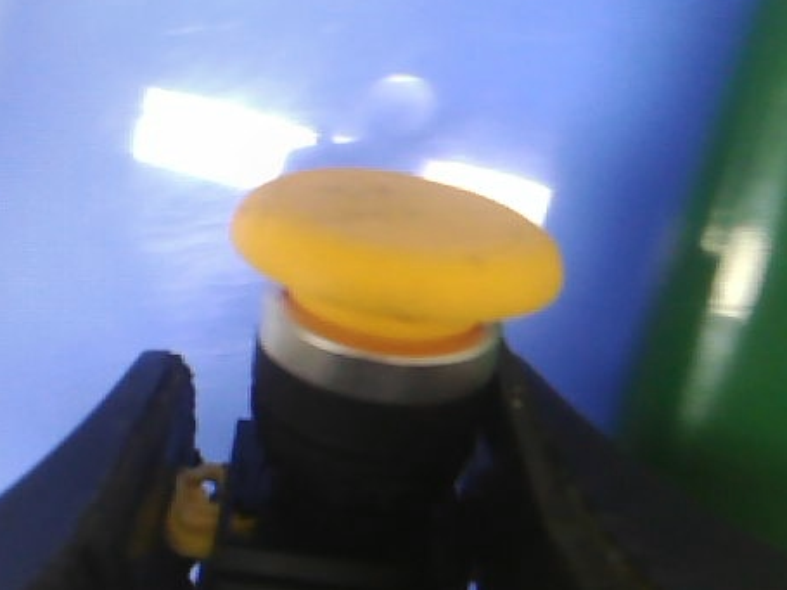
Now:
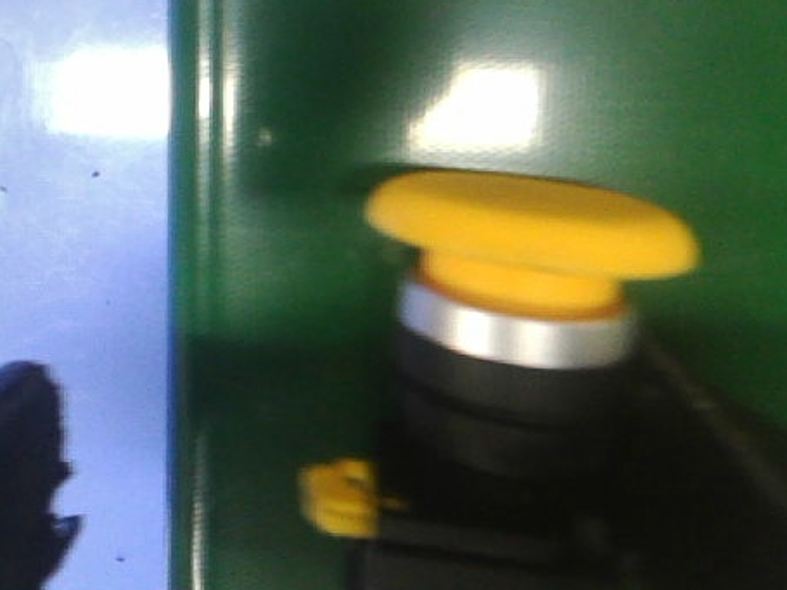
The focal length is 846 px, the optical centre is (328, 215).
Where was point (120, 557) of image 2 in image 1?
hidden
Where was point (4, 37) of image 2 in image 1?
[430, 84]
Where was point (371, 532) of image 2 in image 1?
on the gripper
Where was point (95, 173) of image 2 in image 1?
hidden
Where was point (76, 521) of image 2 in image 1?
hidden
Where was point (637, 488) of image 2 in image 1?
on the gripper
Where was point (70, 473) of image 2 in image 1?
hidden
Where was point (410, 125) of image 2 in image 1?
out of view
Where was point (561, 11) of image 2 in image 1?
out of view
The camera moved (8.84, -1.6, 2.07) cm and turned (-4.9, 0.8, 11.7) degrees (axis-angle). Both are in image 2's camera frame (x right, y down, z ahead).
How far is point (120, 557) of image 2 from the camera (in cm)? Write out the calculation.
Same point in image 1: hidden, so can't triangulate
Depth ≈ 21.2 cm
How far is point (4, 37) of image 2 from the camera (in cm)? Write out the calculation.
Same point in image 1: (430, 84)
Lens distortion: small
Corrected for the turn = (430, 84) rotated by (4.9, -0.8, -11.7) degrees = (383, -8)
Disparity in x = 383 - 4 = 379 px
Pixels from centre = 383 - 328 = 55 px
Depth = (focal length × move right - pixels from centre × move ahead) / disparity = (846 × 8.84 - 55 × 2.07) / 379 = (7478.64 - 113.85) / 379 = 7364.79 / 379 = 19.4 cm
